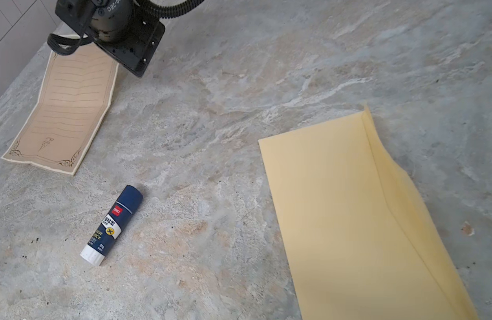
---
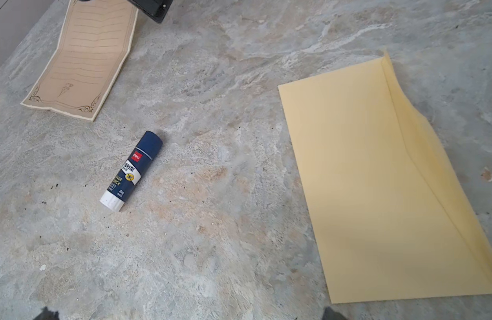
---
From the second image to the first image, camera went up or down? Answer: up
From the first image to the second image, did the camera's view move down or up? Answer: down
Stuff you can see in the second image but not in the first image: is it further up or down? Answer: down
